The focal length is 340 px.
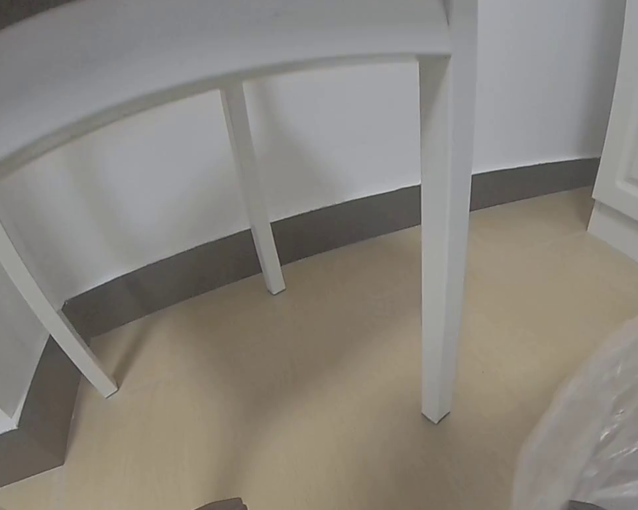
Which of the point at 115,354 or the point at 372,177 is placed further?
the point at 372,177

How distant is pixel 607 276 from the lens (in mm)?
498

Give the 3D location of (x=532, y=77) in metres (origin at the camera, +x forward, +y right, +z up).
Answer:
(0.667, 0.455, 0.434)

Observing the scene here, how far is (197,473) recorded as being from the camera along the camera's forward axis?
348mm

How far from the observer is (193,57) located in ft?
0.370

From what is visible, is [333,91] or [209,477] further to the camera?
[333,91]

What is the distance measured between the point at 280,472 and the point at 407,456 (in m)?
0.142

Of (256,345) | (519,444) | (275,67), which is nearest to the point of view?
(275,67)

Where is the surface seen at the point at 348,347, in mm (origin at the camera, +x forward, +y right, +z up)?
(477, 39, -130)

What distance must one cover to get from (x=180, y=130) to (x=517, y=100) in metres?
0.686

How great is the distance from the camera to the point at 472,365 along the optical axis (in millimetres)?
400

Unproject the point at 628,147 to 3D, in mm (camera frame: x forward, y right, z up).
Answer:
(485, 557, 243)

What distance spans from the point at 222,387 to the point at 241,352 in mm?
67

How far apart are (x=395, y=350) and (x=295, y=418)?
16.4 cm

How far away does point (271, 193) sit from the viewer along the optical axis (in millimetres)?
649

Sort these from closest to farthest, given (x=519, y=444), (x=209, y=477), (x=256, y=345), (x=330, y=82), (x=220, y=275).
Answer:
(x=519, y=444) < (x=209, y=477) < (x=256, y=345) < (x=330, y=82) < (x=220, y=275)

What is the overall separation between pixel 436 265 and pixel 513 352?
0.263 metres

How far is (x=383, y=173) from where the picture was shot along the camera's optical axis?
0.694 metres

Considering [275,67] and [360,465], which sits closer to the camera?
[275,67]

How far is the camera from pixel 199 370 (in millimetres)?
499

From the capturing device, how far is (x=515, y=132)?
724 millimetres

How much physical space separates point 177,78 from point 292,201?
55.5cm

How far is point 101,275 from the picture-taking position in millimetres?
606
